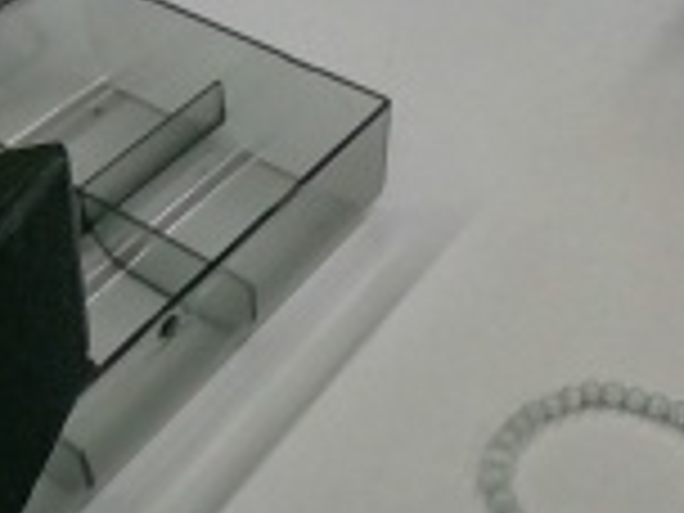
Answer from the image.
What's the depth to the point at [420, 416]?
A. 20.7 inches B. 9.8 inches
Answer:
B.
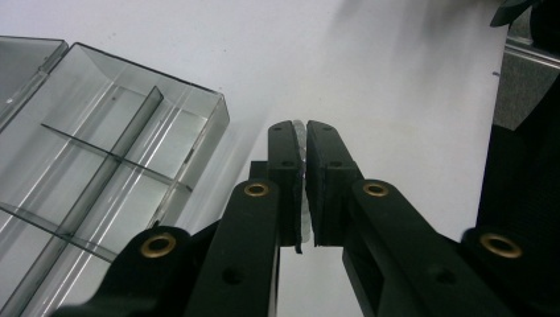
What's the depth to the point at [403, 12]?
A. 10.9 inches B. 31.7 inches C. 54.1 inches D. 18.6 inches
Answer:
A.
